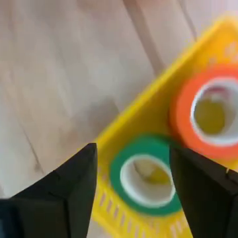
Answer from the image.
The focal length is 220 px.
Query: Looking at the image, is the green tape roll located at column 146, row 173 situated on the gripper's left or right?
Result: right
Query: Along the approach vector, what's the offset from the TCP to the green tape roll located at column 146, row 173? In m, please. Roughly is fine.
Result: 0.06 m
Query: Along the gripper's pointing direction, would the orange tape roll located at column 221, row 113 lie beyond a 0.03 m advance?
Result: yes
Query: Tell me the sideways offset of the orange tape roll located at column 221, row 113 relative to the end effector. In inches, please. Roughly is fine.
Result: right 3 in
